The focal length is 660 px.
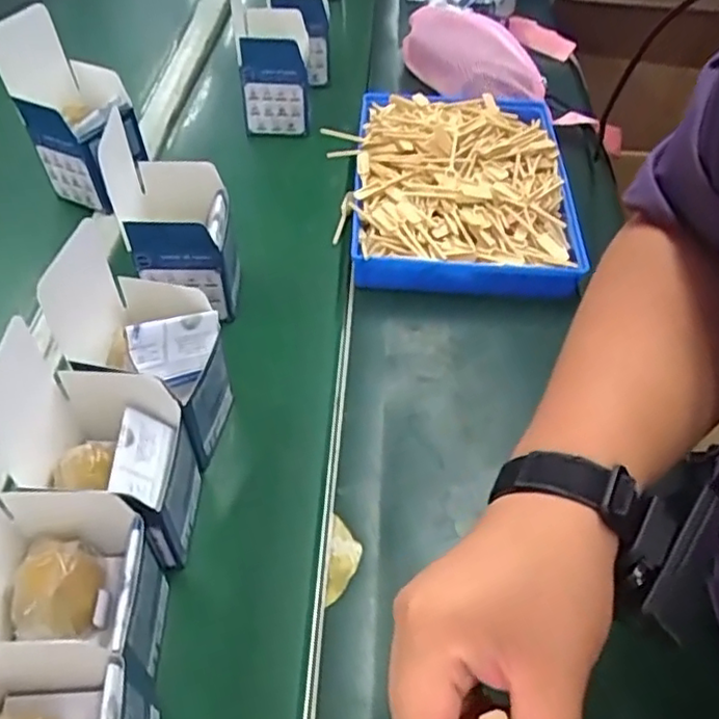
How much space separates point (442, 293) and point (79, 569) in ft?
1.387

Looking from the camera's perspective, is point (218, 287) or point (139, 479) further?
point (218, 287)

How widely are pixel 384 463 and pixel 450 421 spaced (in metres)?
0.074

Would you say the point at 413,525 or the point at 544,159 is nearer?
the point at 413,525

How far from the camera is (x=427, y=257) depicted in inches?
26.05

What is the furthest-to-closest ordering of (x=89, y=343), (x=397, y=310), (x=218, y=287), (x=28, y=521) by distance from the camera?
(x=397, y=310) → (x=218, y=287) → (x=89, y=343) → (x=28, y=521)

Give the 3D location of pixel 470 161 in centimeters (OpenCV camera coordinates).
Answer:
(12.1, -21.6, 72.5)

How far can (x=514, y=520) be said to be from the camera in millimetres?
294

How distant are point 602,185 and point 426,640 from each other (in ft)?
2.179

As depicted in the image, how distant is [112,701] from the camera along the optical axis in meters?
0.337

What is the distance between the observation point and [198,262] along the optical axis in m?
0.583

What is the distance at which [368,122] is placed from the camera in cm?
78.9

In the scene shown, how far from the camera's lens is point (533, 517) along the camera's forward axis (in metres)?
0.290

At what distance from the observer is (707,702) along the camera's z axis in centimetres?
43.2

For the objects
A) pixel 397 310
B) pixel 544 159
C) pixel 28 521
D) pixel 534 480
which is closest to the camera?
pixel 534 480

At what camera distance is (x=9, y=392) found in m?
0.445

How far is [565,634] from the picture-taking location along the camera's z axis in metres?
0.264

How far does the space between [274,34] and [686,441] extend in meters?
0.677

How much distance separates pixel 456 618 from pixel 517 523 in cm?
5.4

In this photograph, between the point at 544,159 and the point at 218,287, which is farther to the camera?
the point at 544,159

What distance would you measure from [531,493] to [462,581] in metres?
0.052

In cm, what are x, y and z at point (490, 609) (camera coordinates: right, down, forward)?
(5.1, 9.8, 26.0)

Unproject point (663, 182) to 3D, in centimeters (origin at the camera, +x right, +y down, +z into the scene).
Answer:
(17.1, -10.0, 37.4)
